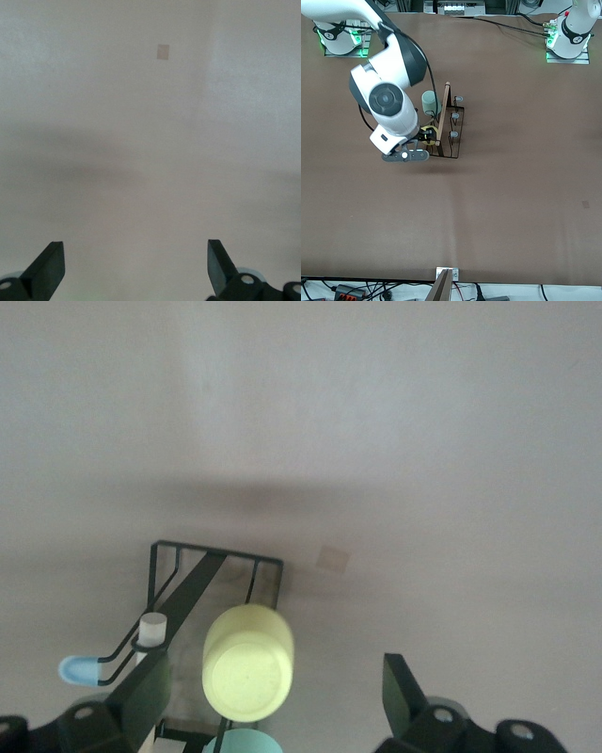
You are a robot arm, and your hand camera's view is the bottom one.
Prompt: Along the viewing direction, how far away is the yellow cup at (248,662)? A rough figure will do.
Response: 23 centimeters

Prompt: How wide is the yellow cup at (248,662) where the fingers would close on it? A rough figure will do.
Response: 6 centimeters

